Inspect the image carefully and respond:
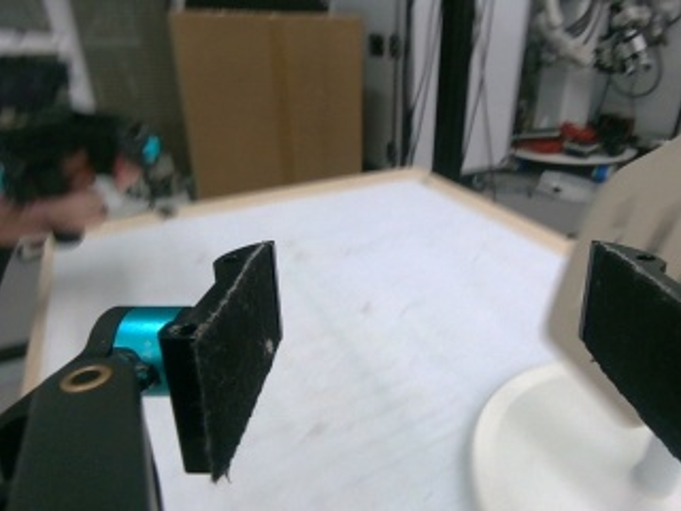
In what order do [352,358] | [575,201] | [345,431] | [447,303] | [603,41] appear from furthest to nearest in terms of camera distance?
[603,41] → [575,201] → [447,303] → [352,358] → [345,431]

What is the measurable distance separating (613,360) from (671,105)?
3.50 meters

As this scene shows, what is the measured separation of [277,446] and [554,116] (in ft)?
10.16

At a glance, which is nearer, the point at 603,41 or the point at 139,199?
the point at 139,199

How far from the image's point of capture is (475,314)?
41.4cm

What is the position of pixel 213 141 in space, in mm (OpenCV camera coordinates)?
(-515, -469, 1955)

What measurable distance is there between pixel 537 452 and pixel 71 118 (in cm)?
40.7

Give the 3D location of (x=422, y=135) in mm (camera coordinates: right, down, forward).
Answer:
(284, -414, 1574)

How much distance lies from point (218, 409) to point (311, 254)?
1.501 ft

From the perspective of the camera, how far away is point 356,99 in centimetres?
205.2

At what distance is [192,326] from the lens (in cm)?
7.1

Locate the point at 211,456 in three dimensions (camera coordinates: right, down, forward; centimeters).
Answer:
(-1.9, 3.1, 7.2)

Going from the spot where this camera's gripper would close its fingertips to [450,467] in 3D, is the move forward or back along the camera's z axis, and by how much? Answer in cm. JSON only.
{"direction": "forward", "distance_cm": 16.4}

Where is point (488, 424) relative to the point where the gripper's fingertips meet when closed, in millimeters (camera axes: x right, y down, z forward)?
(75, 101, 174)

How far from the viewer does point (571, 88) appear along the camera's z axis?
8.971ft

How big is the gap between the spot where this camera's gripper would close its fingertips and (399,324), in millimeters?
300

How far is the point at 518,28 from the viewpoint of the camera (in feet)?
7.29

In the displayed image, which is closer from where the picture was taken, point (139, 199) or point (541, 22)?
point (139, 199)

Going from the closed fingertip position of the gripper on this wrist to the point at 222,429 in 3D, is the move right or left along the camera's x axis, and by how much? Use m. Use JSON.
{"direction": "left", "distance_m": 0.038}

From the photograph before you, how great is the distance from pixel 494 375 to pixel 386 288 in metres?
0.15

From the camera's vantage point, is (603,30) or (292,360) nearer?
(292,360)

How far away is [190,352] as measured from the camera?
6.8 centimetres

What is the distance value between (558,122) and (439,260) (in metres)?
2.81

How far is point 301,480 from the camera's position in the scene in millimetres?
274

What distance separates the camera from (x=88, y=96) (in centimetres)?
199.4

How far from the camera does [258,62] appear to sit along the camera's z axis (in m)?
1.88

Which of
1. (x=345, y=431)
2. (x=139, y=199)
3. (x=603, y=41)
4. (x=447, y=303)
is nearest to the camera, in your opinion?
(x=345, y=431)
